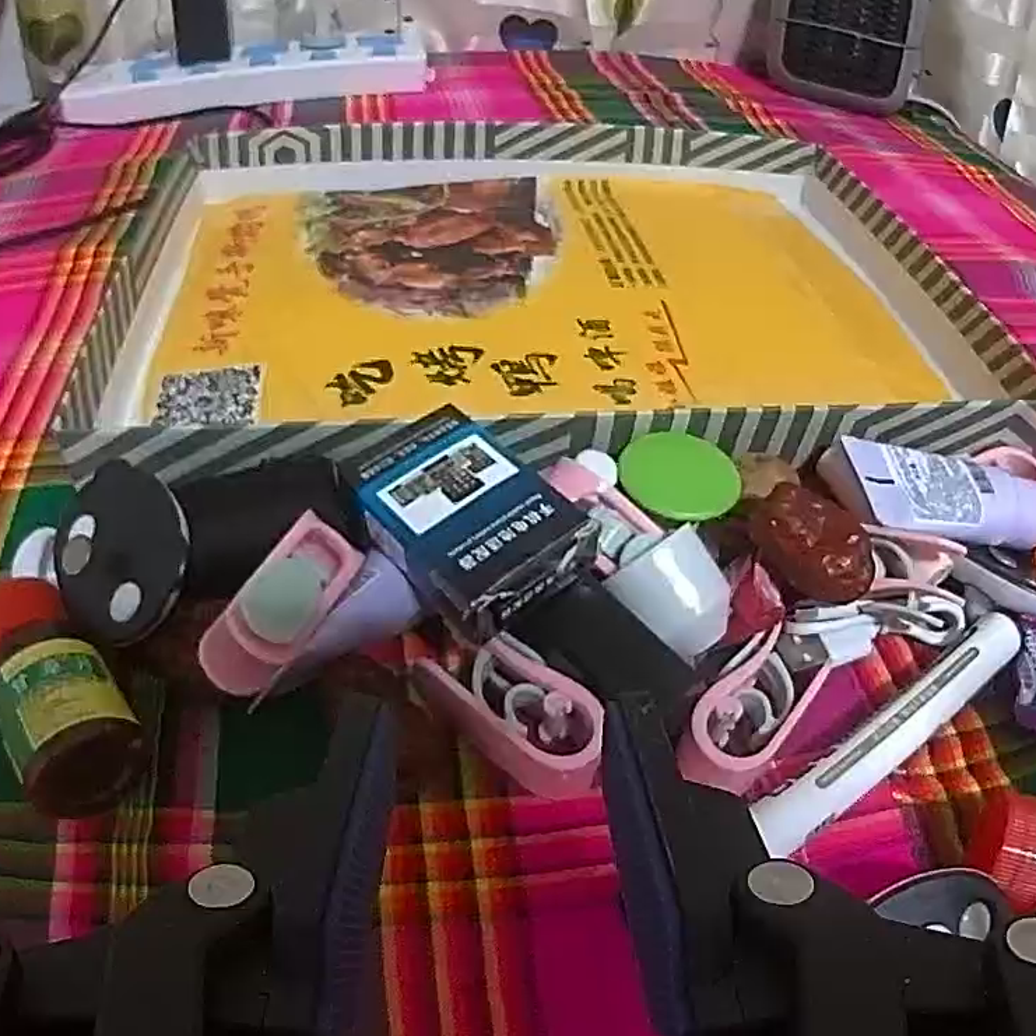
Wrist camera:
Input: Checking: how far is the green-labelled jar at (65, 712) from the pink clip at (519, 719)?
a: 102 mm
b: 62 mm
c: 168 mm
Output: a: 102 mm
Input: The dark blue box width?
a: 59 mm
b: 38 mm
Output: b: 38 mm
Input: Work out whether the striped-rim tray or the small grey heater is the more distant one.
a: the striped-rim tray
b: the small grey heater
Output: b: the small grey heater
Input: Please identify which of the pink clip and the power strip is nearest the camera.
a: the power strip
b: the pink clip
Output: b: the pink clip
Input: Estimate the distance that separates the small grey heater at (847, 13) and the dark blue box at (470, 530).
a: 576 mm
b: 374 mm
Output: a: 576 mm
